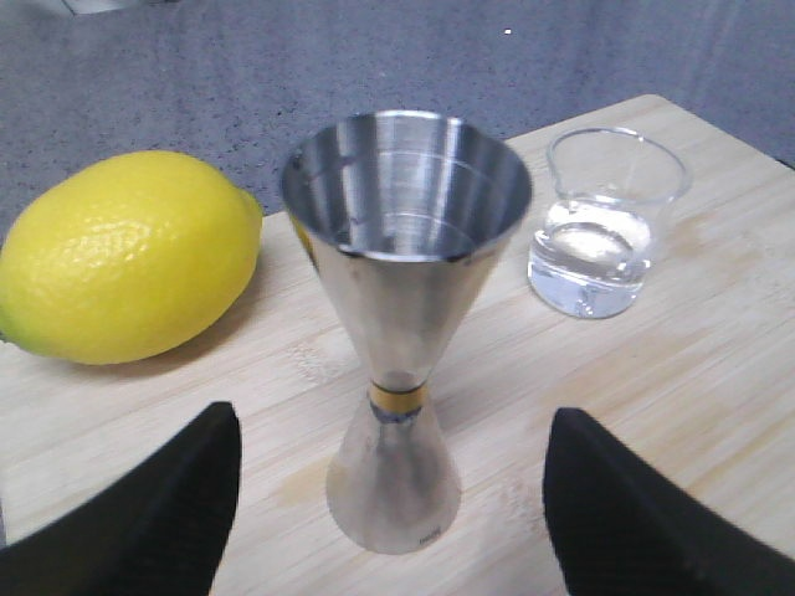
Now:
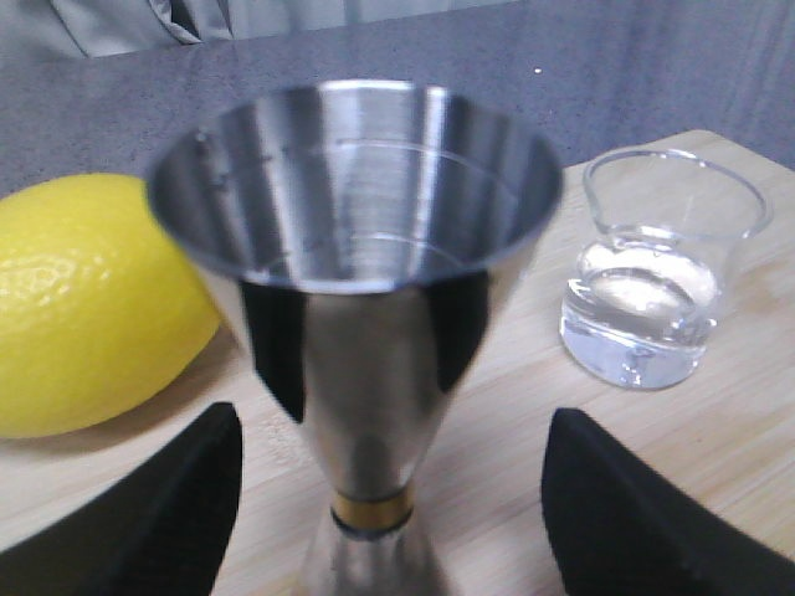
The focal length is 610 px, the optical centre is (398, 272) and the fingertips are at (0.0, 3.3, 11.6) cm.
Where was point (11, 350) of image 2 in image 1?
[106, 296]
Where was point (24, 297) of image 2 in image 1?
[113, 254]
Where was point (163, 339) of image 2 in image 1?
[217, 285]
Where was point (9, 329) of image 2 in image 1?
[104, 279]
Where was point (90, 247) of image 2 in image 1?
[160, 214]
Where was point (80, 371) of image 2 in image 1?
[157, 311]
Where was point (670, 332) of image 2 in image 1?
[613, 273]
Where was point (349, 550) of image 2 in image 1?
[383, 428]
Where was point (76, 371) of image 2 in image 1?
[154, 311]
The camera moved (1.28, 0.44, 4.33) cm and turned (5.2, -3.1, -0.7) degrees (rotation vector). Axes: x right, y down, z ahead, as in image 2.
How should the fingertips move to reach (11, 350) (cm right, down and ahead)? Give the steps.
In image 1: (106, 296)
Lens distortion: small
Without the rotation = (106, 296) rotated by (-5.2, 3.1, 0.7) degrees = (143, 347)
Parallax in x = 143 - 11 = 132 px
Pixels from centre = 143 - 398 = -255 px
Depth = (focal length * move right - pixels from centre * move ahead) / parallax = (610 * 1.28 - (-255) * 4.33) / 132 = (780.8 - (-1104.15)) / 132 = 1884.95 / 132 = 14.3 cm
Right of the camera = (x - centre x) * depth / focal length = (11 - 398) * 14.3 / 610 = -9.1 cm
Down from the camera = (y - centre y) * depth / focal length = (350 - 272) * 14.3 / 610 = 1.8 cm
Offset = (right, down, depth) - fingertips = (-9.1, 1.8, 14.3) - (0.0, 3.3, 11.6) = (-9.1, -1.5, 2.7) cm
Is that point where the fingertips would close? no
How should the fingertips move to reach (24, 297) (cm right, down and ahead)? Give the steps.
In image 1: (113, 254)
Lens distortion: small
Without the rotation = (113, 254) rotated by (-5.2, 3.1, 0.7) degrees = (152, 306)
Parallax in x = 152 - 24 = 128 px
Pixels from centre = 152 - 398 = -246 px
Depth = (focal length * move right - pixels from centre * move ahead) / parallax = (610 * 1.28 - (-246) * 4.33) / 128 = (780.8 - (-1065.18)) / 128 = 1845.98 / 128 = 14.4 cm
Right of the camera = (x - centre x) * depth / focal length = (24 - 398) * 14.4 / 610 = -8.8 cm
Down from the camera = (y - centre y) * depth / focal length = (297 - 272) * 14.4 / 610 = 0.6 cm
Offset = (right, down, depth) - fingertips = (-8.8, 0.6, 14.4) - (0.0, 3.3, 11.6) = (-8.8, -2.7, 2.8) cm
Is that point where the fingertips would close? no
